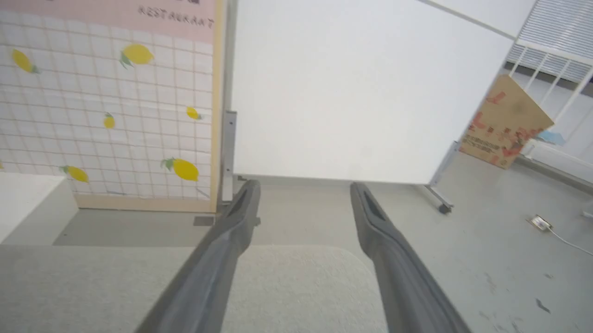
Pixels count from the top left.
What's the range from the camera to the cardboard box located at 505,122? 190.3 centimetres.
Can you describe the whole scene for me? Two dark gripper fingers reach in from the bottom over a light grey surface, with a large whiteboard on a wheeled frame behind them. To the left is a panel with a grid pattern, yellow lemons and the word "RESTAURANT" on a pink band. On the right, a brown cardboard box with red markings leans near a window with blinds, and a power strip with a white cord lies on the grey floor.
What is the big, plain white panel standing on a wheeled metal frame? A whiteboard
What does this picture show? A dark two-fingered gripper points over a pale grey surface toward a whiteboard on a wheeled stand and a panel decorated with lemons in a room with a grey floor.
